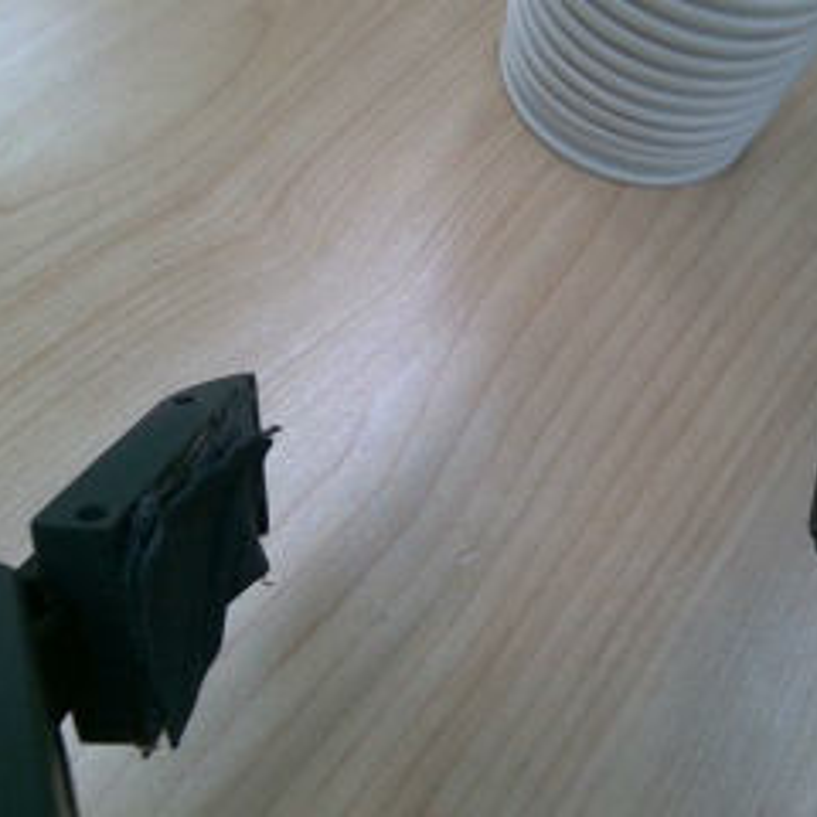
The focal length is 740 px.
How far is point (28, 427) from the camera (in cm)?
14.4
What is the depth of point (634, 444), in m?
0.162
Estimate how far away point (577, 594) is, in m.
0.148
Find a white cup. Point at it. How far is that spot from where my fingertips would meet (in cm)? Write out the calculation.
Where the fingertips would meet: pixel (533, 451), depth ≈ 11.2 cm
White cup: pixel (648, 79), depth ≈ 15.7 cm
Forward = object depth - fingertip depth = 15.7 - 11.2 = 4.5 cm
Right of the fingertips ≈ 2.9 cm
Down from the fingertips ≈ -7.7 cm
Total distance = √(forward² + right² + down²) = √(4.5² + 2.9² + (-7.7)²) = 9.4 cm
